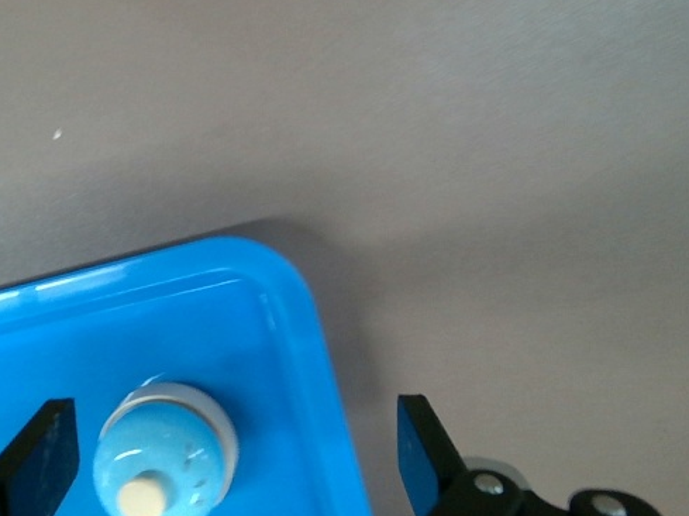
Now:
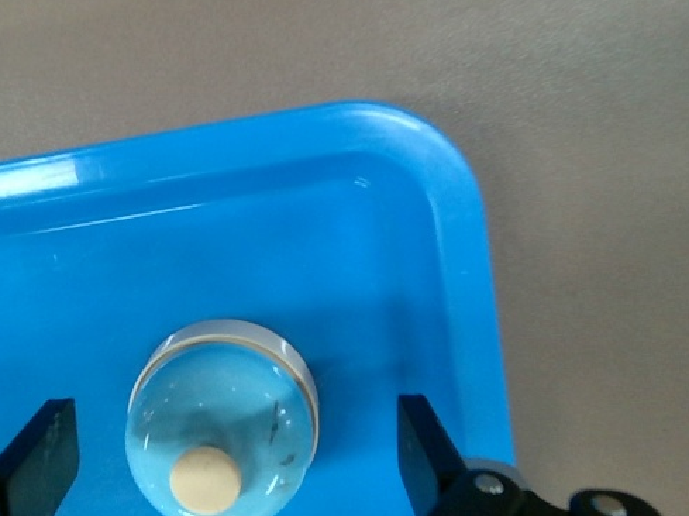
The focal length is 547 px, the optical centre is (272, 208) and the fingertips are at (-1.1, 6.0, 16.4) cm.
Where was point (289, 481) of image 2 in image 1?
[203, 498]
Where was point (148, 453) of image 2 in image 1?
[107, 480]
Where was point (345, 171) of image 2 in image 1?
[229, 279]
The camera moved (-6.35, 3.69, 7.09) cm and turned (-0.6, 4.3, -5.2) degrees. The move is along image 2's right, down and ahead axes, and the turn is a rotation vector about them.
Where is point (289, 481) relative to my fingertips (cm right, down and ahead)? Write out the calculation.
Same point in image 1: (203, 498)
Lens distortion: small
With the camera's turn undone = (203, 498) rotated by (0.6, -4.3, 5.2) degrees = (135, 485)
Disparity in x = 135 − 289 = -154 px
Pixels from centre = 135 − 272 = -137 px
Depth = (focal length × move right − pixels from centre × move ahead) / disparity = (547 × (-6.35) − (-137) × 7.09) / (-154) = (-3473.45 − (-971.33)) / (-154) = -2502.12 / (-154) = 16.2 cm
Right of the camera = (x − centre x) × depth / focal length = (289 − 272) × 16.2 / 547 = 0.5 cm
Down from the camera = (y − centre y) × depth / focal length = (481 − 208) × 16.2 / 547 = 8.1 cm
Offset = (right, down, depth) − fingertips = (0.5, 8.1, 16.2) − (-1.1, 6.0, 16.4) = (1.6, 2.1, -0.2) cm
Between the fingers? no
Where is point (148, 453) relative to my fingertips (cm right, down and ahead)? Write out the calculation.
Same point in image 1: (107, 480)
Lens distortion: small
With the camera's turn undone = (107, 480) rotated by (0.6, -4.3, 5.2) degrees = (38, 462)
Disparity in x = 38 − 148 = -110 px
Pixels from centre = 38 − 272 = -234 px
Depth = (focal length × move right − pixels from centre × move ahead) / disparity = (547 × (-6.35) − (-234) × 7.09) / (-110) = (-3473.45 − (-1659.06)) / (-110) = -1814.39 / (-110) = 16.5 cm
Right of the camera = (x − centre x) × depth / focal length = (148 − 272) × 16.5 / 547 = -3.7 cm
Down from the camera = (y − centre y) × depth / focal length = (453 − 208) × 16.5 / 547 = 7.4 cm
Offset = (right, down, depth) − fingertips = (-3.7, 7.4, 16.5) − (-1.1, 6.0, 16.4) = (-2.6, 1.4, 0.1) cm
Between the fingers? maybe
